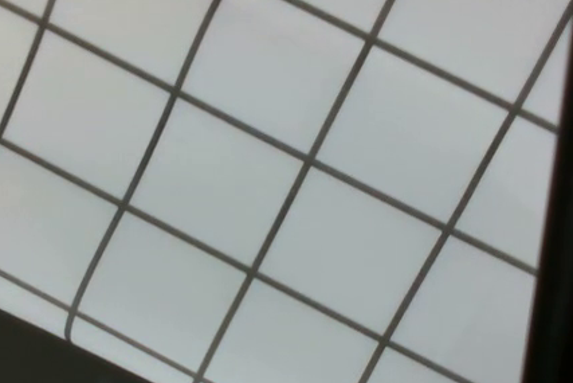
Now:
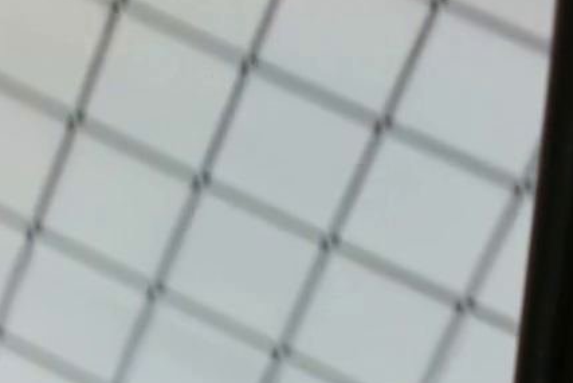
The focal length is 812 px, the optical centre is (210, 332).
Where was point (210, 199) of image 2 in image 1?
out of view
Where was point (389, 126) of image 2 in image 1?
out of view
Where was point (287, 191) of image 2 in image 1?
out of view
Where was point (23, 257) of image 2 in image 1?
out of view
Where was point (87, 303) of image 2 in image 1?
out of view
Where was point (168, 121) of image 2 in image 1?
out of view
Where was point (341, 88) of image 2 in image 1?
out of view
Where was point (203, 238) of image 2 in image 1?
out of view
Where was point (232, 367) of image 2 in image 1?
out of view
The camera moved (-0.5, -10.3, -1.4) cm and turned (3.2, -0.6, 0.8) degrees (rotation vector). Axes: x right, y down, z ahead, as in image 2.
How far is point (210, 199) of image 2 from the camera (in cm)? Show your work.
Same point in image 1: out of view, so can't triangulate
Depth by eye ~ 26.4 cm
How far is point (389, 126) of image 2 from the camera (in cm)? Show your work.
Same point in image 1: out of view, so can't triangulate
Depth by eye ~ 25.9 cm
